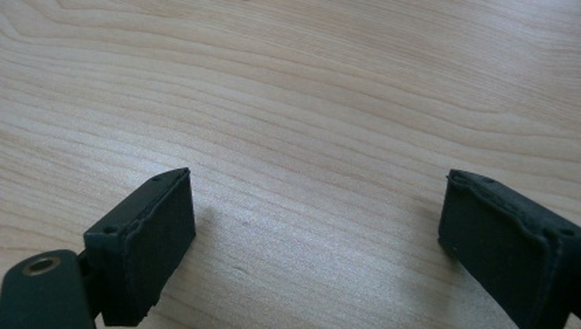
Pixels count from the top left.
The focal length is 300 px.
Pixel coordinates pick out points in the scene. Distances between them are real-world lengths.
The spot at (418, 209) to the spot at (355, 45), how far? 82 mm or so.
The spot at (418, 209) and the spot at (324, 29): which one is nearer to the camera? Pretty sure it's the spot at (418, 209).
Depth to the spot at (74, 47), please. Estimated at 143 mm.
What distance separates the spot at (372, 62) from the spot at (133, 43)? My estimate is 114 mm.
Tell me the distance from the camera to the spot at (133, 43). Around 144 mm.
